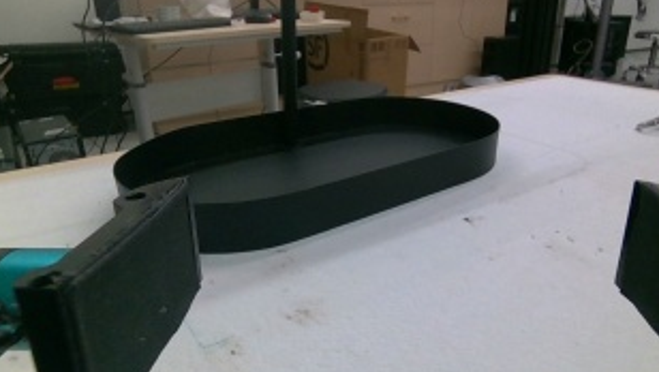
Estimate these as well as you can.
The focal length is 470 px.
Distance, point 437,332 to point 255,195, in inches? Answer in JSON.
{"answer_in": 6.7}
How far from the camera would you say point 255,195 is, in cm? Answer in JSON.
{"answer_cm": 32.4}
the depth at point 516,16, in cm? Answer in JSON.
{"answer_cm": 339.0}
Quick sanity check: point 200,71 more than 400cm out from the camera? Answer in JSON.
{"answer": false}
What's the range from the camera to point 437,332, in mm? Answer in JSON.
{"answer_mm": 195}
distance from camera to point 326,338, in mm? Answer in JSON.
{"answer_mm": 195}
